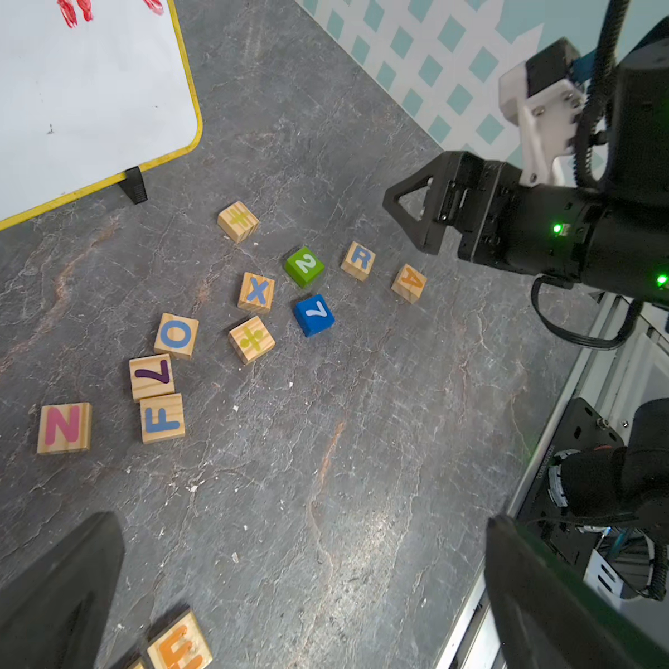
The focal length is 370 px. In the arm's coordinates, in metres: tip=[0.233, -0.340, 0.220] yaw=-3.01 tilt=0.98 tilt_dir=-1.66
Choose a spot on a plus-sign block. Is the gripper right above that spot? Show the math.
Plus-sign block: at (237, 221)
Where the gripper would land: (212, 534)
Offset right in the picture: about -0.004 m
Offset up in the picture: about 0.258 m
Picture right, in the arm's axes = (cos(yaw), sin(yaw)) = (cos(-3.01), sin(-3.01)) = (-0.991, -0.131)
Picture up, in the arm's axes = (-sin(yaw), cos(yaw)) = (0.131, -0.991)
Move = offset right * picture right + offset up * picture up = -0.004 * (-0.991, -0.131) + 0.258 * (0.131, -0.991) = (0.038, -0.255) m
Target = tip + move = (0.233, -0.340) + (0.038, -0.255) = (0.271, -0.595) m
Distance to move = sqrt(0.038^2 + (-0.255)^2) = 0.258 m
Lined up (within 0.02 m)? 0.258 >= 0.02, so no
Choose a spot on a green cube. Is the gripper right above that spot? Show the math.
Green cube: at (304, 266)
Where the gripper would land: (212, 534)
Offset right in the picture: about 0.066 m
Offset up in the picture: about 0.222 m
Picture right, in the arm's axes = (cos(yaw), sin(yaw)) = (cos(-3.01), sin(-3.01)) = (-0.991, -0.131)
Picture up, in the arm's axes = (-sin(yaw), cos(yaw)) = (0.131, -0.991)
Move = offset right * picture right + offset up * picture up = 0.066 * (-0.991, -0.131) + 0.222 * (0.131, -0.991) = (-0.036, -0.229) m
Target = tip + move = (0.233, -0.340) + (-0.036, -0.229) = (0.197, -0.569) m
Distance to move = sqrt((-0.036)^2 + (-0.229)^2) = 0.232 m
Lined up (within 0.02 m)? 0.232 >= 0.02, so no
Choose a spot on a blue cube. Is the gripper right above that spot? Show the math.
Blue cube: at (315, 319)
Where the gripper would land: (212, 534)
Offset right in the picture: about 0.077 m
Offset up in the picture: about 0.169 m
Picture right, in the arm's axes = (cos(yaw), sin(yaw)) = (cos(-3.01), sin(-3.01)) = (-0.991, -0.131)
Picture up, in the arm's axes = (-sin(yaw), cos(yaw)) = (0.131, -0.991)
Move = offset right * picture right + offset up * picture up = 0.077 * (-0.991, -0.131) + 0.169 * (0.131, -0.991) = (-0.054, -0.178) m
Target = tip + move = (0.233, -0.340) + (-0.054, -0.178) = (0.179, -0.518) m
Distance to move = sqrt((-0.054)^2 + (-0.178)^2) = 0.186 m
Lined up (within 0.02 m)? 0.186 >= 0.02, so no
